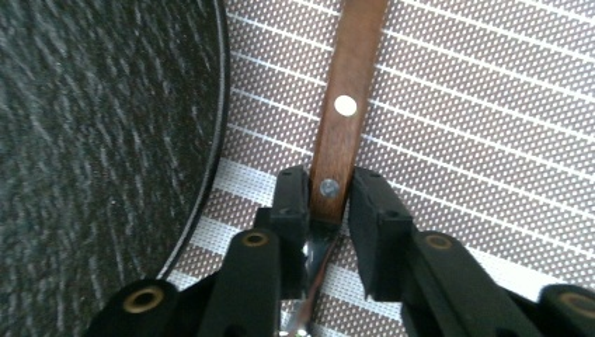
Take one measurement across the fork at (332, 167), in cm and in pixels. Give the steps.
Real size ≈ 1.1 cm
Endpoints: (313, 164), (352, 171)
Size in pixels = √((352 - 313)² + (171 - 164)²) = 40 px
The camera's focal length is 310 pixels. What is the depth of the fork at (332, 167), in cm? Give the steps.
Depth = focal length × real size / size in pixels = 310 × 1.1 / 40 = 8.5 cm
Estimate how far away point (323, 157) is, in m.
0.088
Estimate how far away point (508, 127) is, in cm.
11.1
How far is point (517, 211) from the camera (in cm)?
11.1
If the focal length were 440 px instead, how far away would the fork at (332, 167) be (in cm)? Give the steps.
Depth = focal length × real size / size in pixels = 440 × 1.1 / 40 = 12.1 cm
